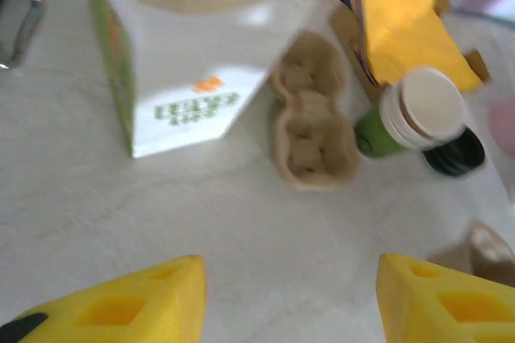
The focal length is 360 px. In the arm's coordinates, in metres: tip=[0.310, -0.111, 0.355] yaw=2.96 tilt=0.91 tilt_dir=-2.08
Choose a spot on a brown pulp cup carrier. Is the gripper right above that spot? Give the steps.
Brown pulp cup carrier: pixel (316, 152)
Spot straight below the gripper: (166, 282)
Error right in the picture: about 0.168 m
Error up in the picture: about 0.159 m
Picture right, in the arm's axes = (cos(yaw), sin(yaw)) = (cos(2.96), sin(2.96)) = (-0.984, 0.181)
Picture up, in the arm's axes = (-sin(yaw), cos(yaw)) = (-0.181, -0.984)
Move = error right * picture right + error up * picture up = 0.168 * (-0.984, 0.181) + 0.159 * (-0.181, -0.984) = (-0.194, -0.126) m
Target = tip + move = (0.310, -0.111) + (-0.194, -0.126) = (0.116, -0.237) m
Length of the move = sqrt((-0.194)^2 + (-0.126)^2) = 0.231 m
Lined up (within 0.02 m)? 0.231 >= 0.02, so no
